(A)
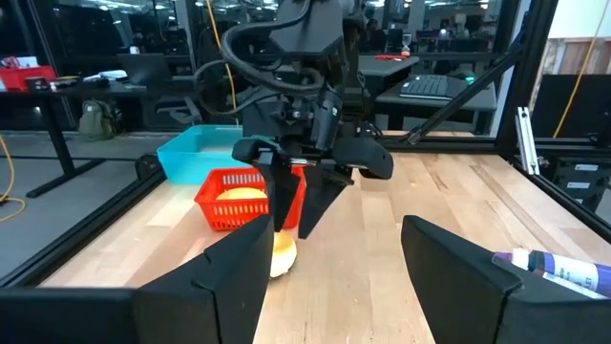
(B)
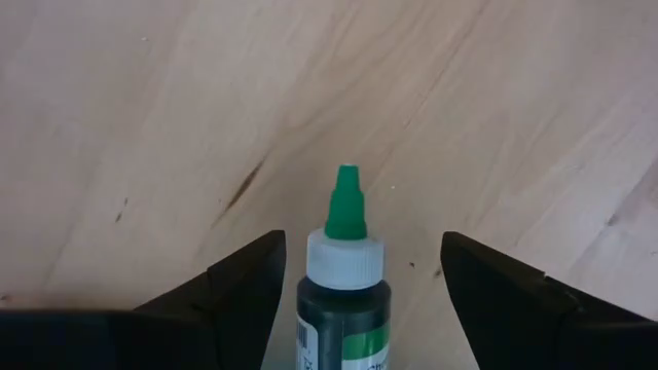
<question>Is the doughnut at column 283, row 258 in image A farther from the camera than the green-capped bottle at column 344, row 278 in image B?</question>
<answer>yes</answer>
